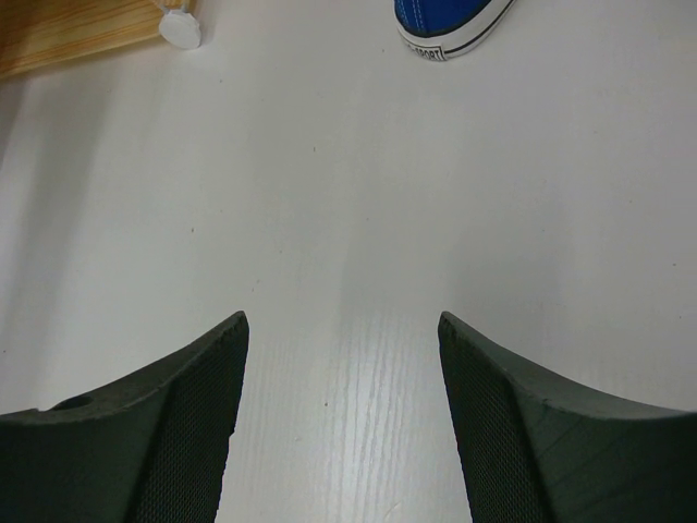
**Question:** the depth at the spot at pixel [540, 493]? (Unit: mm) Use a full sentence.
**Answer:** The distance from the camera to the spot at pixel [540, 493] is 70 millimetres.

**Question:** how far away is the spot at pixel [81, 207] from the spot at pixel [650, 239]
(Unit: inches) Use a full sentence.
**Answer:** The spot at pixel [650, 239] and the spot at pixel [81, 207] sit about 18.0 inches from each other.

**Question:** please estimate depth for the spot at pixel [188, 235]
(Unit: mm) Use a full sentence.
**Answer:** Relative to the camera, the spot at pixel [188, 235] sits at a depth of 342 millimetres.

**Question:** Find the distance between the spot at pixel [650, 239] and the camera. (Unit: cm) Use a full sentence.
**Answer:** From the viewpoint of this photo, the spot at pixel [650, 239] is 21.3 centimetres away.

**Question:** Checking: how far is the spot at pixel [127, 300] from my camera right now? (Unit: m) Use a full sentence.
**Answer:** Along the camera's viewing axis, the spot at pixel [127, 300] is 0.353 metres out.

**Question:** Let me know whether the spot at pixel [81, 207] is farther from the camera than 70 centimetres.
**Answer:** No

